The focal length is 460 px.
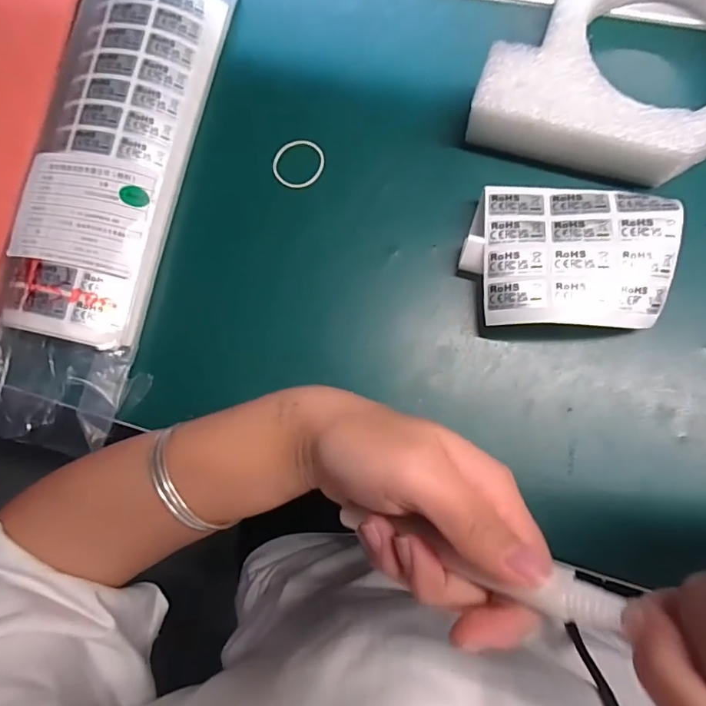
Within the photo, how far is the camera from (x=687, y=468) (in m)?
0.276

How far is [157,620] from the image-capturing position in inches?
11.20

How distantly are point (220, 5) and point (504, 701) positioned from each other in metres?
0.459

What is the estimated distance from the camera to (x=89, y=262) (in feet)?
0.992

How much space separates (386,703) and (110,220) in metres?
0.319

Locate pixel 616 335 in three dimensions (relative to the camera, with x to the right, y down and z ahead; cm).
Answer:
(16.2, -1.0, 29.5)

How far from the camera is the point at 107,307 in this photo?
0.305 m

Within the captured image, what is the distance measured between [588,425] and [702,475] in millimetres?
67

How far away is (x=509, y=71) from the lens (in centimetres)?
28.7

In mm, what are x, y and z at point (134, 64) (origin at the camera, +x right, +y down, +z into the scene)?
(-150, -195, 324)

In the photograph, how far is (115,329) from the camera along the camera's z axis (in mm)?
306

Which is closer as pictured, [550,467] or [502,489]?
[502,489]

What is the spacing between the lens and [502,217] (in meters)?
0.285

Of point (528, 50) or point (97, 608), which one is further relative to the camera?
point (528, 50)

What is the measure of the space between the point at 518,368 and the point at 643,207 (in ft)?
0.366

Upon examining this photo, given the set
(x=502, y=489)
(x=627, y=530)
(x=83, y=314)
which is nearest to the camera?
(x=502, y=489)

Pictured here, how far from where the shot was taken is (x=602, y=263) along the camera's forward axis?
0.881 feet

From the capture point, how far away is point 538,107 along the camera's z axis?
0.922ft

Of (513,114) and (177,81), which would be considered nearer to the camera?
(513,114)

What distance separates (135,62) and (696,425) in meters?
0.427

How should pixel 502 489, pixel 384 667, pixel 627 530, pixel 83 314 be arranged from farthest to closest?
pixel 83 314, pixel 627 530, pixel 384 667, pixel 502 489

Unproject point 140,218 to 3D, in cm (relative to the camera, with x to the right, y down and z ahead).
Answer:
(-14.4, -8.9, 31.4)

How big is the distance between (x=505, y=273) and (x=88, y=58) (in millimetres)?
324
